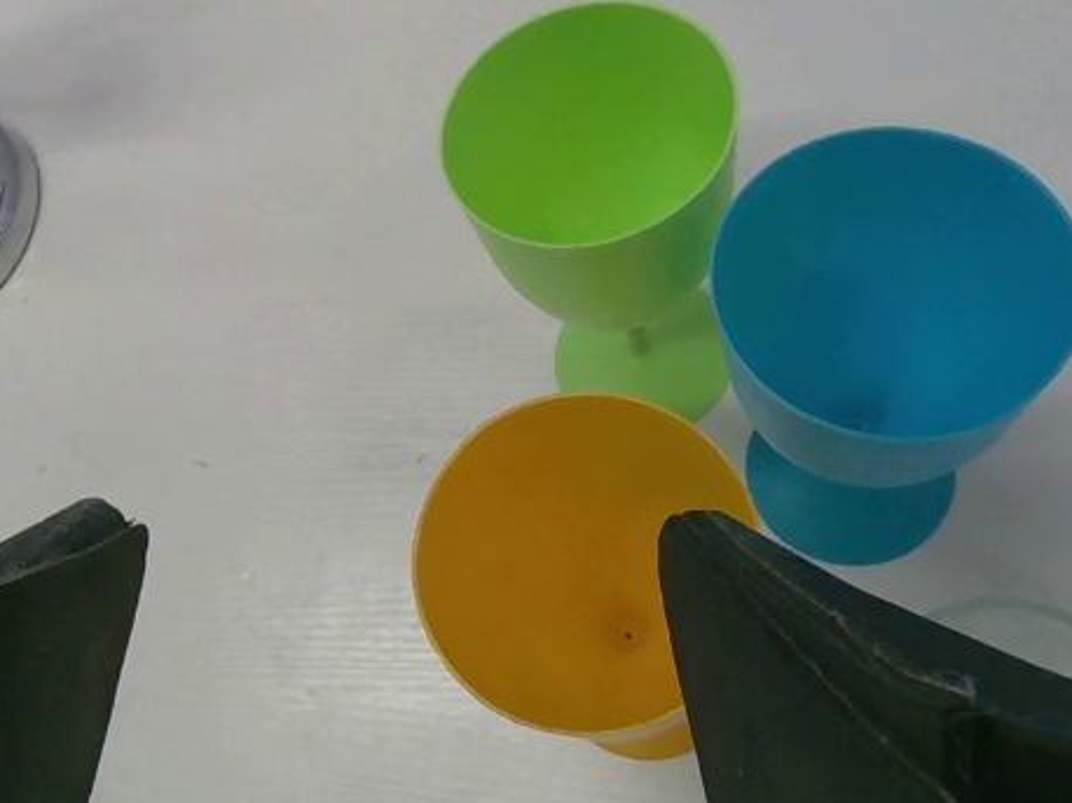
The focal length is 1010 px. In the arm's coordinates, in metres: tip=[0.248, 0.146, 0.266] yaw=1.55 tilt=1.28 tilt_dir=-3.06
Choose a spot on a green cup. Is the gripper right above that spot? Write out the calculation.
Green cup: pixel (591, 125)
Going straight down, the gripper lands at: (597, 687)
Offset right in the picture ≈ 0.017 m
Offset up in the picture ≈ 0.168 m
Picture right, in the arm's axes = (cos(yaw), sin(yaw)) = (cos(1.55), sin(1.55)) = (0.021, 1.000)
Picture up, in the arm's axes = (-sin(yaw), cos(yaw)) = (-1.000, 0.021)
Move = offset right × picture right + offset up × picture up = 0.017 × (0.021, 1.000) + 0.168 × (-1.000, 0.021) = (-0.168, 0.021) m
Goal = tip + move = (0.248, 0.146) + (-0.168, 0.021) = (0.080, 0.167) m
Distance to move = √((-0.168)² + 0.021²) = 0.169 m
Lined up (within 0.02 m)? 0.169 ≥ 0.02, so no
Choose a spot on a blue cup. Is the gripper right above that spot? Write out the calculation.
Blue cup: pixel (899, 265)
Going straight down, the gripper lands at: (597, 687)
Offset right in the picture ≈ 0.101 m
Offset up in the picture ≈ 0.112 m
Picture right, in the arm's axes = (cos(yaw), sin(yaw)) = (cos(1.55), sin(1.55)) = (0.021, 1.000)
Picture up, in the arm's axes = (-sin(yaw), cos(yaw)) = (-1.000, 0.021)
Move = offset right × picture right + offset up × picture up = 0.101 × (0.021, 1.000) + 0.112 × (-1.000, 0.021) = (-0.110, 0.103) m
Goal = tip + move = (0.248, 0.146) + (-0.110, 0.103) = (0.138, 0.249) m
Distance to move = √((-0.110)² + 0.103²) = 0.151 m
Lined up (within 0.02 m)? 0.151 ≥ 0.02, so no
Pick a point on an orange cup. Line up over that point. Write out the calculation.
Orange cup: pixel (562, 483)
Going straight down, the gripper lands at: (597, 687)
Offset right in the picture ≈ 0.001 m
Offset up in the picture ≈ 0.050 m
Picture right, in the arm's axes = (cos(yaw), sin(yaw)) = (cos(1.55), sin(1.55)) = (0.021, 1.000)
Picture up, in the arm's axes = (-sin(yaw), cos(yaw)) = (-1.000, 0.021)
Move = offset right × picture right + offset up × picture up = 0.001 × (0.021, 1.000) + 0.050 × (-1.000, 0.021) = (-0.050, 0.002) m
Goal = tip + move = (0.248, 0.146) + (-0.050, 0.002) = (0.198, 0.148) m
Distance to move = √((-0.050)² + 0.002²) = 0.050 m
Lined up to begin with (within 0.02 m)? 0.050 ≥ 0.02, so no
